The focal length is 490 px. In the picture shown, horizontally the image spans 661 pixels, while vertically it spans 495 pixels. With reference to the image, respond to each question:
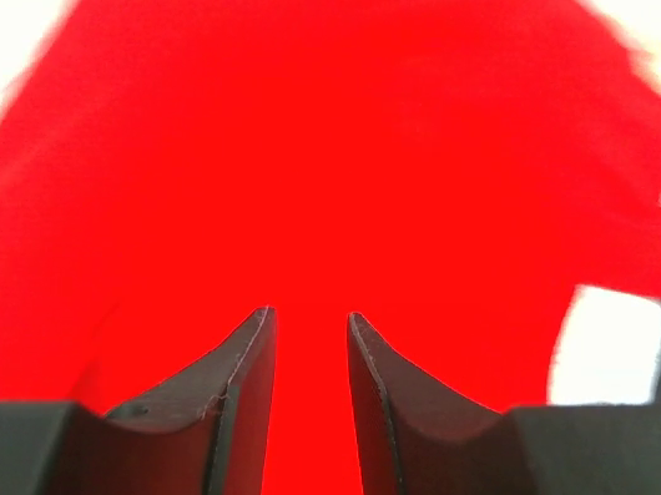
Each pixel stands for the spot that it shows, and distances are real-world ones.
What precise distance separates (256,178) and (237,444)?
0.184 meters

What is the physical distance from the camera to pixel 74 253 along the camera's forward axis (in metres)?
0.219

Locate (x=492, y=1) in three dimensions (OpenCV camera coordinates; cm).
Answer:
(11.2, -17.1, 34.7)

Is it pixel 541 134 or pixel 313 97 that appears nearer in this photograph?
pixel 313 97

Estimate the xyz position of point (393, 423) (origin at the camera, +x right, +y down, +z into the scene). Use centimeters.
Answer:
(0.9, 2.4, 6.6)

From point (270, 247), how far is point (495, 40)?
0.751 feet

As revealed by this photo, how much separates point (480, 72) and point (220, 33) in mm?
175

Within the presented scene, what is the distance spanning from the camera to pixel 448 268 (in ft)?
0.973

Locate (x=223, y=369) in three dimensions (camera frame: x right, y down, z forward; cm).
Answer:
(-2.1, 2.4, 9.3)

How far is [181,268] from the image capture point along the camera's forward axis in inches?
8.88

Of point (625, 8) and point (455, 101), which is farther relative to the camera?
point (625, 8)

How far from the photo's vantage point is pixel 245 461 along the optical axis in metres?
0.086

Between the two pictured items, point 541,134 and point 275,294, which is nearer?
point 275,294

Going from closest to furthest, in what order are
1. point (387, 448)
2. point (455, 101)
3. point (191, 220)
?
1. point (387, 448)
2. point (191, 220)
3. point (455, 101)

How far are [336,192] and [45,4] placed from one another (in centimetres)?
18.1

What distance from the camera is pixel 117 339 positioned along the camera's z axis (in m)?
0.212

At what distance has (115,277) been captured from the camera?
0.716ft

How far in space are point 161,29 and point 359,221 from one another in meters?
0.150

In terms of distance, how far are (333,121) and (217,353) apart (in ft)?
0.652

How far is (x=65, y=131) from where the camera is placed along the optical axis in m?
0.239

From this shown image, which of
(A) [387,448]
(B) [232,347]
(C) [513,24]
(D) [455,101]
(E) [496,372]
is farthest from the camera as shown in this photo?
(C) [513,24]

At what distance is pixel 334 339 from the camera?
0.814ft

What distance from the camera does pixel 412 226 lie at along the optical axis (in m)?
0.286
